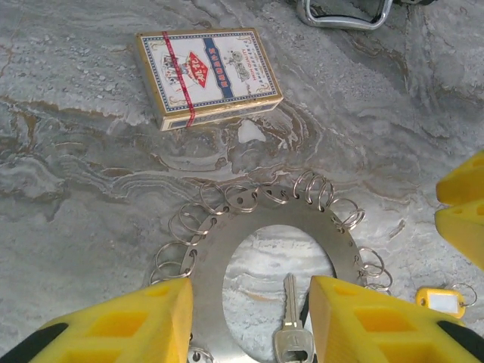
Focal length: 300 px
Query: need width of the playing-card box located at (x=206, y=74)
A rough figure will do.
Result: roughly 6 cm
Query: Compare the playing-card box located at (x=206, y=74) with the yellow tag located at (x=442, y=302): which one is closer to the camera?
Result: The playing-card box is closest.
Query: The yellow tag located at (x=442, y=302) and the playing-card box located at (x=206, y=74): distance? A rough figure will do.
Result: Approximately 26 cm.
